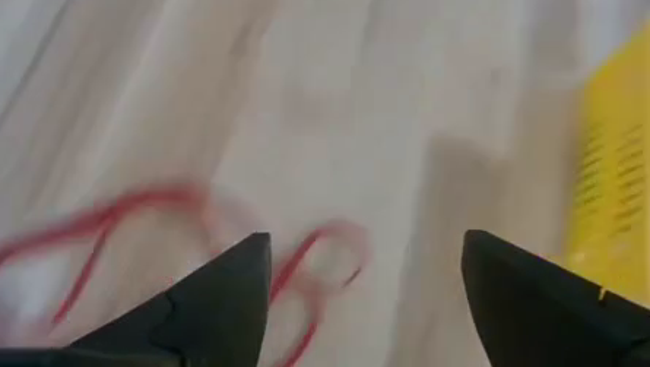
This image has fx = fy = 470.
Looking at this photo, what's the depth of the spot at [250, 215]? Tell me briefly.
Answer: Somewhere near 188 mm.
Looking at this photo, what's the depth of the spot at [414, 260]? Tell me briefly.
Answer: Somewhere near 207 mm.
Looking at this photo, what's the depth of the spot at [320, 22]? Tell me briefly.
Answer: Somewhere near 225 mm.
